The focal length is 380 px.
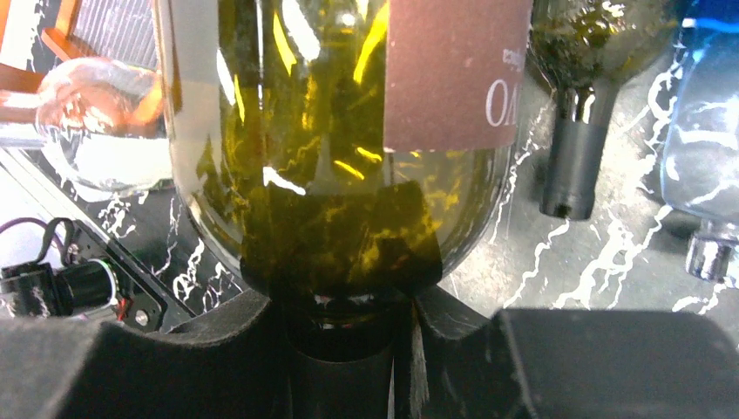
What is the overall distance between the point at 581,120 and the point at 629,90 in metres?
0.064

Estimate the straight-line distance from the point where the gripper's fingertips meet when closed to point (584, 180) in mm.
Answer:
153

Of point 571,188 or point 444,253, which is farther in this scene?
point 571,188

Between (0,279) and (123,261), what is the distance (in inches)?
4.81

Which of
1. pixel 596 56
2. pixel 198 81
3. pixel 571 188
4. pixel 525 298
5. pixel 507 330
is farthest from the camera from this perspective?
pixel 525 298

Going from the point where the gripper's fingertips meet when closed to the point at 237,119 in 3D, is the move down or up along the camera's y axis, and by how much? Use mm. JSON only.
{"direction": "up", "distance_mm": 33}

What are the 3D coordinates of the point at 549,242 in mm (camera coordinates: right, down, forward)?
(131, 21, 275)

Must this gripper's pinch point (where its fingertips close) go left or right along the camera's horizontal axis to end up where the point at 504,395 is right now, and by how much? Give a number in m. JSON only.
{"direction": "right", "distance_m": 0.022}

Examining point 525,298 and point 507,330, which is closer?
point 507,330

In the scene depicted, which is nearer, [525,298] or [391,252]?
[391,252]

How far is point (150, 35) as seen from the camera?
40.7 cm

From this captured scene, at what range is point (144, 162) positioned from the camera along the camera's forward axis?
25.8 cm

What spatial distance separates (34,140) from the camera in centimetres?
22.8

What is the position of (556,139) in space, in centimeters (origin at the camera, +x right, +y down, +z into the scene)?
(11.1, -4.4, 22.3)

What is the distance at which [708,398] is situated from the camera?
2.9cm

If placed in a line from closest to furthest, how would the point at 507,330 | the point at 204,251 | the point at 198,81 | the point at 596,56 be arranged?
the point at 507,330 → the point at 198,81 → the point at 596,56 → the point at 204,251

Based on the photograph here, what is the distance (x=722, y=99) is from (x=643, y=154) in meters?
0.048

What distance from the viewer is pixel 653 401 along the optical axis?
0.029 metres

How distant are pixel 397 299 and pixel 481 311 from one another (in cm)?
24.1

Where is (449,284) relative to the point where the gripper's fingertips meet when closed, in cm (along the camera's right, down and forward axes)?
(7.3, 4.0, 16.1)

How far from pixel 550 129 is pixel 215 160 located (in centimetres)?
25.5

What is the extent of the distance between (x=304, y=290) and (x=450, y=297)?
3.9 cm

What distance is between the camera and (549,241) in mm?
275

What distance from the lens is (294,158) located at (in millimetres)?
64

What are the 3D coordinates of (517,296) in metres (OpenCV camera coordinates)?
(0.113, 0.064, 0.290)

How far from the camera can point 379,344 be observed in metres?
0.096

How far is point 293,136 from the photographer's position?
63mm
